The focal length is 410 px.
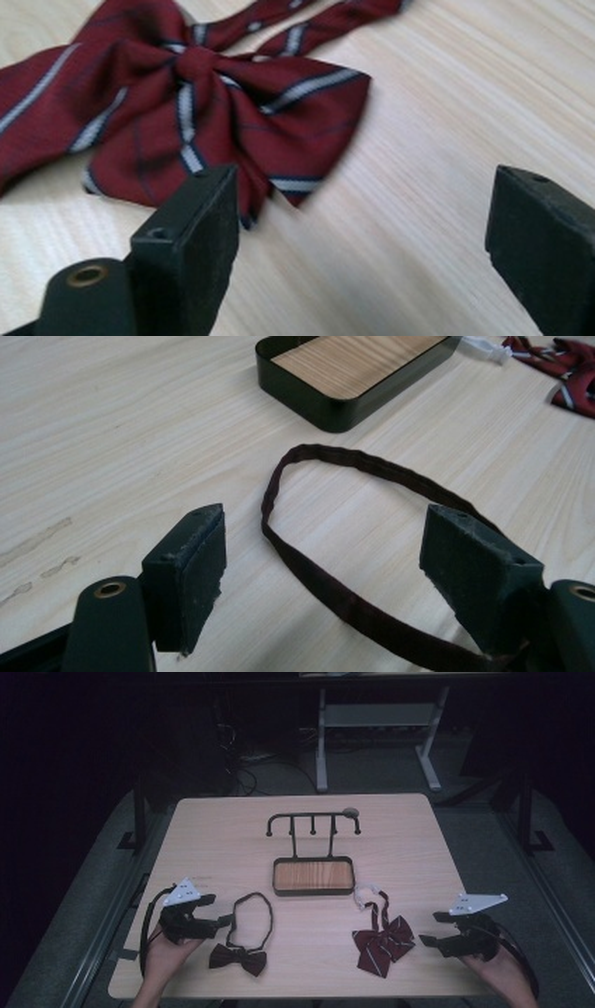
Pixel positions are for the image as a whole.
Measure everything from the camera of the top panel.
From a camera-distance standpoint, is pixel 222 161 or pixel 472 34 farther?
pixel 472 34

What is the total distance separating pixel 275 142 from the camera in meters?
0.147

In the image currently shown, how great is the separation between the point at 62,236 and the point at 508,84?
178 mm

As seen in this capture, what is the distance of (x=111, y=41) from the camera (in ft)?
0.526

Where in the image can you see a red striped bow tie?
(181, 123)

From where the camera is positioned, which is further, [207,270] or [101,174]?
[101,174]

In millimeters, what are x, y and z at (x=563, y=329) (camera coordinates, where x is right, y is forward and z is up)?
(47, 69, -29)

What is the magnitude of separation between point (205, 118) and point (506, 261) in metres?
0.109

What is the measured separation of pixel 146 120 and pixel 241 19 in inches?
2.40

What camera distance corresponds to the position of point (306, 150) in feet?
0.484

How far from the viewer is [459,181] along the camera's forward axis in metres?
0.144

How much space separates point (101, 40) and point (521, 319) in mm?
181

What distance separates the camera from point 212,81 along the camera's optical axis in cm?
15.5

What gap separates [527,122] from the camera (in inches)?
5.92

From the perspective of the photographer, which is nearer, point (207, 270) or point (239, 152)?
point (207, 270)

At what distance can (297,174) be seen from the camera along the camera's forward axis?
0.146 meters

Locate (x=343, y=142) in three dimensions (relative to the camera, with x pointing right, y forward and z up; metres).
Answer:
(0.017, 0.149, 0.009)

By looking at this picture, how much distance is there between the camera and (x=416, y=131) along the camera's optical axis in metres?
0.153
